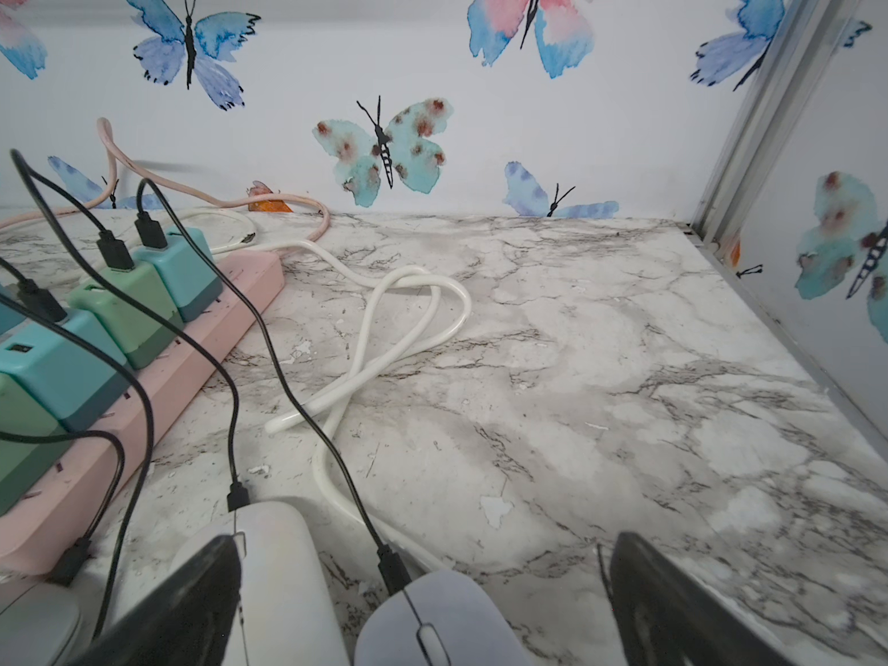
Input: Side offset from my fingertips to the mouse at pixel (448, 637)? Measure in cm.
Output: right by 1.1 cm
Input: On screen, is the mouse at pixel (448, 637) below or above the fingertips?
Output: below
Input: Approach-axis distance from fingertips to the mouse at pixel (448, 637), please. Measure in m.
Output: 0.011 m
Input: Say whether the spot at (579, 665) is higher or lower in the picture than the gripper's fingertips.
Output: lower
